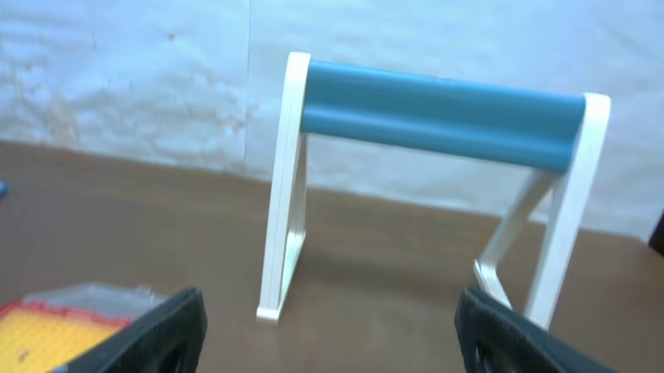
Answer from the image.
**distance left right from fingers to the blue crossbar at (450, 117), in mm?**
Right 110 mm.

**Quick check: fingertips to the blue crossbar at (450, 117), along the approach axis, how far, in mm?**
Approx. 250 mm.

